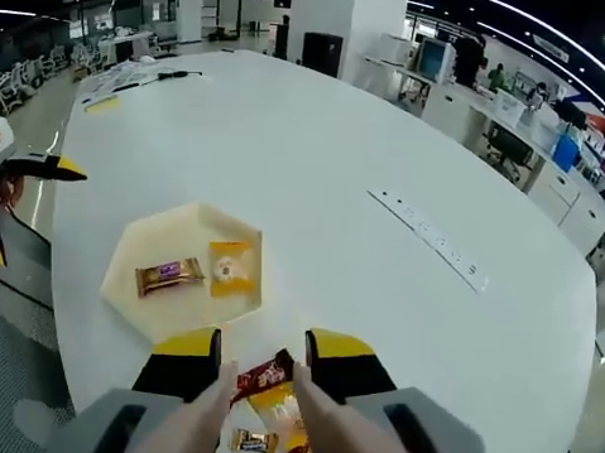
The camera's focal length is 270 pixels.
Prompt: With only the camera's flash as light, would the power strip receive more flash light than the yellow packet at x=233, y=265?
(a) no (b) yes
Response: a

Prompt: Is the power strip the wrong answer to 'which is more to the left in this image, the power strip or the yellow packet at x=233, y=265?'
(a) yes (b) no
Response: a

Prompt: If the power strip and the yellow packet at x=233, y=265 swapped places, which way would the power strip have to move across the image, right or left?
(a) left (b) right
Response: a

Prompt: If they were exactly equal in size, which would fill more of the frame: the yellow packet at x=233, y=265 or the power strip?
(a) the power strip (b) the yellow packet
Response: b

